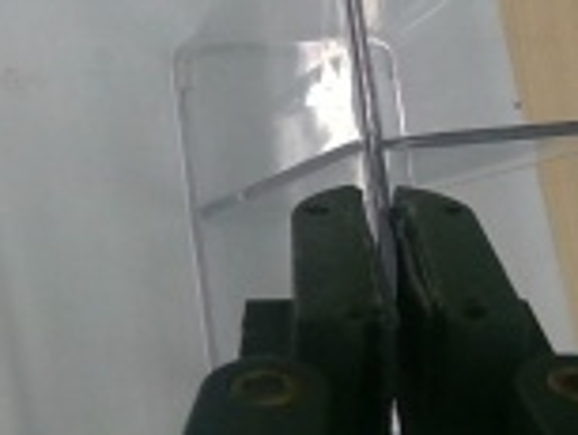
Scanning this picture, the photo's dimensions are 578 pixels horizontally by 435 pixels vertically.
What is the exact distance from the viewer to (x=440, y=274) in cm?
8.9

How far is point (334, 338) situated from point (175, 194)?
0.384 ft

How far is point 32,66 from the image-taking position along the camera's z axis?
0.183 m

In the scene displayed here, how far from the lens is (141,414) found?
0.607 feet

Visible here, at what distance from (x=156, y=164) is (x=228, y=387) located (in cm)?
12.6

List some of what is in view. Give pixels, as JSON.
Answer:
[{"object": "clear acrylic divided holder", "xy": [489, 66]}]

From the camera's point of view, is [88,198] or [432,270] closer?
[432,270]

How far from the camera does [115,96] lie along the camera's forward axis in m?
0.190

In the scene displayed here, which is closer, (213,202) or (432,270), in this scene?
(432,270)

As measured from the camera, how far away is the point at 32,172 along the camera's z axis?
0.180m

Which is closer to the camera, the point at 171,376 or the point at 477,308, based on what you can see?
the point at 477,308

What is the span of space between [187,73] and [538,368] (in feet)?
0.467

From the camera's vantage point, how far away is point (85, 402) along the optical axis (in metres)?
0.180

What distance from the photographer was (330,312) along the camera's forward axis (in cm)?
8.5

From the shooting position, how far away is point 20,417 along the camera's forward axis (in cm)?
17.3

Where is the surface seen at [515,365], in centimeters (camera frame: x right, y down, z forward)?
(2.1, 1.4, 7.7)

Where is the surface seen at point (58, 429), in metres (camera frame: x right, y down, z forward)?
(-0.049, 0.045, 0.176)
